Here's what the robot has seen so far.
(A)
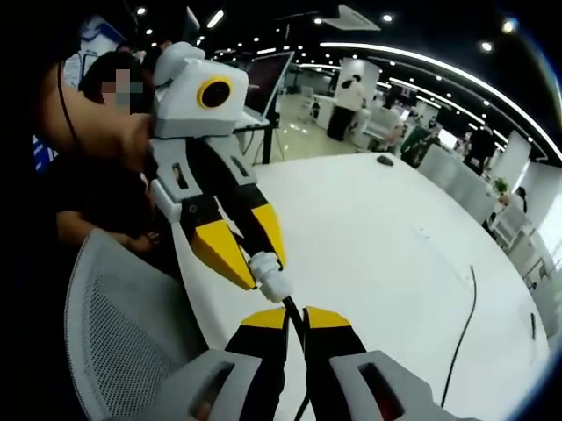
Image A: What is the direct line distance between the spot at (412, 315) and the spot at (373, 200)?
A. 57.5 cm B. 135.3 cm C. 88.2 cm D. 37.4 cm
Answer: D
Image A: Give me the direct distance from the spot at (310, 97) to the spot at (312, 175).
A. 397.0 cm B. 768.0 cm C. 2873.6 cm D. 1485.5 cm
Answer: A
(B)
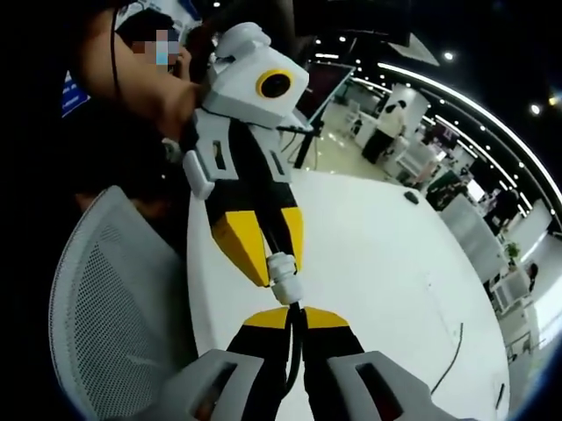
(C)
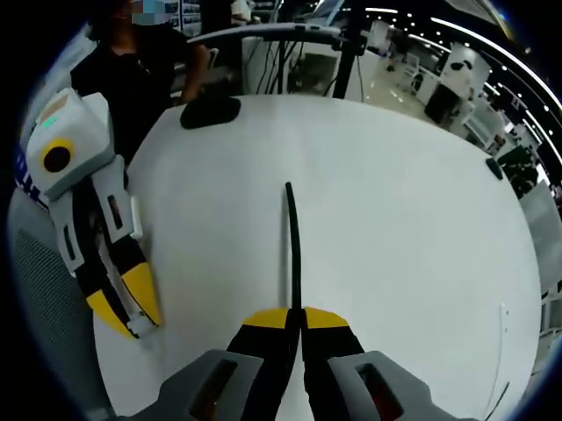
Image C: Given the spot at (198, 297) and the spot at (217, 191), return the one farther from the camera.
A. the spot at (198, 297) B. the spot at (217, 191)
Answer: B
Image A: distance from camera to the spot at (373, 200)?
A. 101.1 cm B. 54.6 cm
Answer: B
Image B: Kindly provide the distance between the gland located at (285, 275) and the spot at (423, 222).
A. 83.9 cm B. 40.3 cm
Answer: A
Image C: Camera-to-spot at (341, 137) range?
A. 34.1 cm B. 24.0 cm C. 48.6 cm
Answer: B
